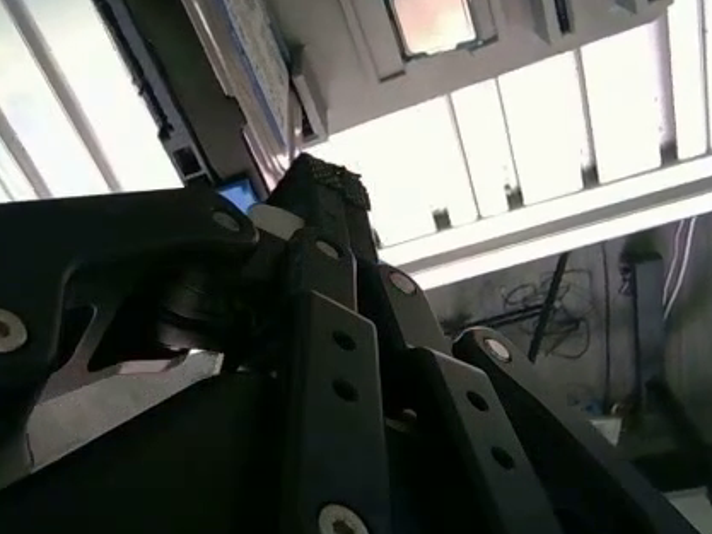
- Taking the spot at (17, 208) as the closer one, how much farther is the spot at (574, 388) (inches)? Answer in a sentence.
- The spot at (574, 388) is farther by 60in.
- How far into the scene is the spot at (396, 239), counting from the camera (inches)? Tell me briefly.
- Depth: 15in.
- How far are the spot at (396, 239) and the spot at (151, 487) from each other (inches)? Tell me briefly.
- Close to 13in.
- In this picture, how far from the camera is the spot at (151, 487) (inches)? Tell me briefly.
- Roughly 3in from the viewpoint.
